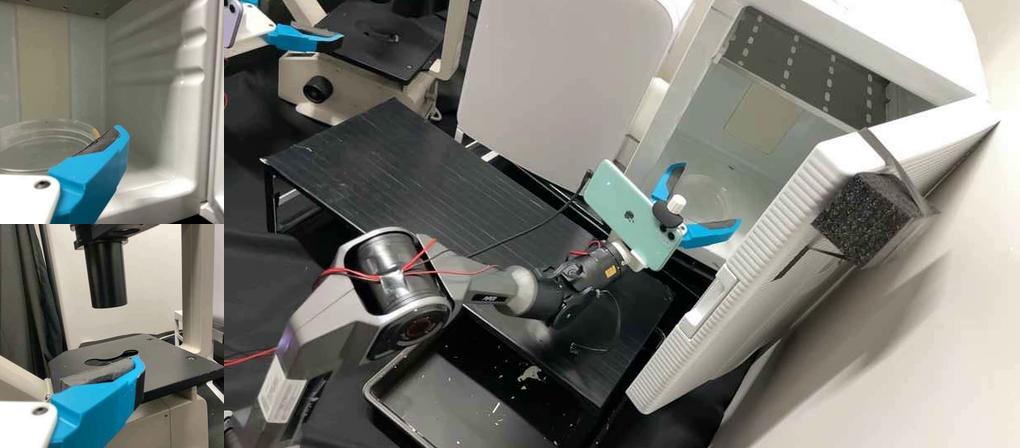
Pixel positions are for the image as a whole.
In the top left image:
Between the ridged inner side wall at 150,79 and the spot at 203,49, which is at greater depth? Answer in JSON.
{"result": "ridged inner side wall at 150,79"}
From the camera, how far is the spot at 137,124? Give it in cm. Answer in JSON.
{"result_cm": 36.4}
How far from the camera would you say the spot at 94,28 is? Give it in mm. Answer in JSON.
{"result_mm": 440}
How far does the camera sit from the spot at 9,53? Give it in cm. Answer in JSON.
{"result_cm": 37.8}
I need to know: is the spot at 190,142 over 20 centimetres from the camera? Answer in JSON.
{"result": true}
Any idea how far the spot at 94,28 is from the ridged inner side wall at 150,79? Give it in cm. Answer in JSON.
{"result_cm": 19.4}
